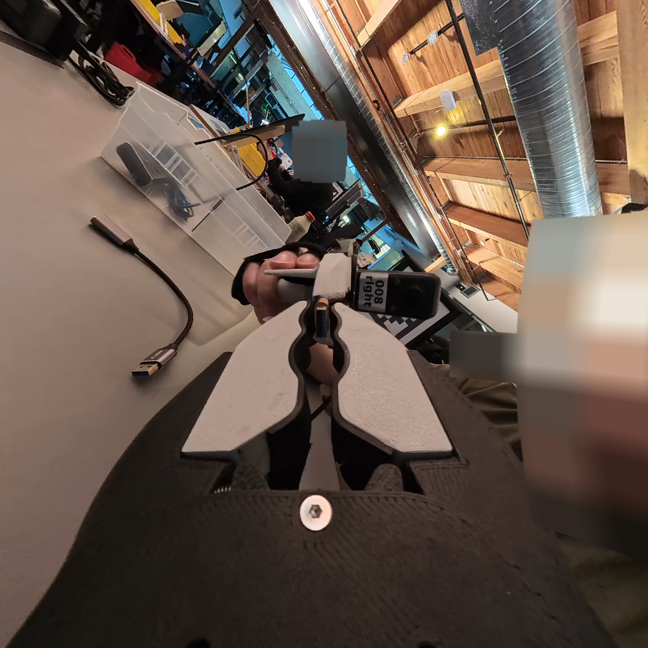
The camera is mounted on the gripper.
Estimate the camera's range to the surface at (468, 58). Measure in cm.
263 centimeters

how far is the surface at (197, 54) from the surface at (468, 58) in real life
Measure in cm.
251 centimeters

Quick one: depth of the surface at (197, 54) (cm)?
234 centimeters

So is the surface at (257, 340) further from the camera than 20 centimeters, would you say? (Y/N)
N

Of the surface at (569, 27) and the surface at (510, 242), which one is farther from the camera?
the surface at (510, 242)

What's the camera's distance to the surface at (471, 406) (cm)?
7 centimeters

